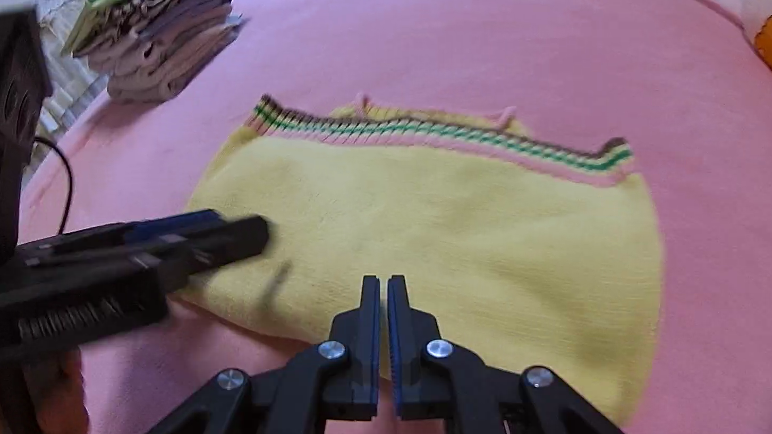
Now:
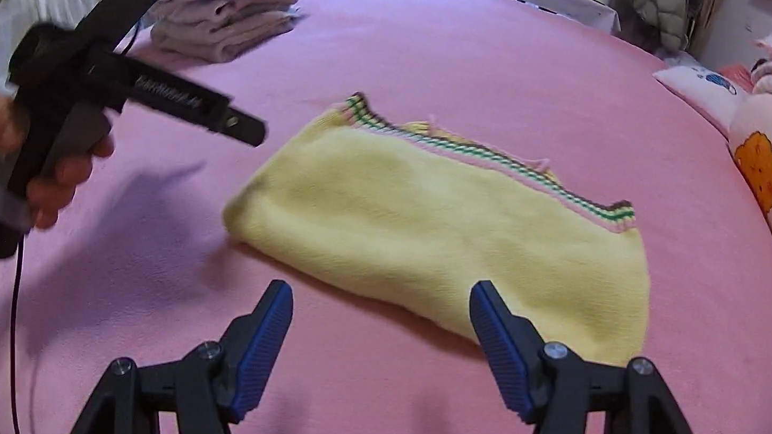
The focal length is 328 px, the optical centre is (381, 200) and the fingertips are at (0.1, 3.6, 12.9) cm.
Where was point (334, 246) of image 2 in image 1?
[251, 288]
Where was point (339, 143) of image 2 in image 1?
[248, 162]
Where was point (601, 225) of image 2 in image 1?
[586, 182]
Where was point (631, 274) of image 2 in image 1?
[634, 243]
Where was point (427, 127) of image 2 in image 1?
[354, 109]
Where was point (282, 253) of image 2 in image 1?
[219, 311]
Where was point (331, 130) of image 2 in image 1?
[241, 148]
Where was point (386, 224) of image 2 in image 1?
[303, 248]
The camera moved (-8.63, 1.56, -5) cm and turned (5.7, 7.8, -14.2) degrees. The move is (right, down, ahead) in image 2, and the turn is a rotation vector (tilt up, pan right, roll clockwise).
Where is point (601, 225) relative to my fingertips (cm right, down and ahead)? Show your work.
Same point in image 1: (586, 182)
Lens distortion: too large to triangulate
Estimated depth ≈ 23.5 cm
Right of the camera ≈ 18.9 cm
Down from the camera ≈ 2.1 cm
Offset = (right, down, depth) - fingertips = (18.9, 2.1, 23.5) - (0.1, 3.6, 12.9) = (18.8, -1.5, 10.6) cm
Is that point where the fingertips would close? no
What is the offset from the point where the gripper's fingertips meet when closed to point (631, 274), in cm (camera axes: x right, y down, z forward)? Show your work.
Same point in image 1: (634, 243)
Lens distortion: too large to triangulate
Estimated depth ≈ 18.9 cm
Right of the camera ≈ 18.9 cm
Down from the camera ≈ 5.6 cm
Offset = (right, down, depth) - fingertips = (18.9, 5.6, 18.9) - (0.1, 3.6, 12.9) = (18.8, 2.0, 6.0) cm
Is that point where the fingertips would close? no
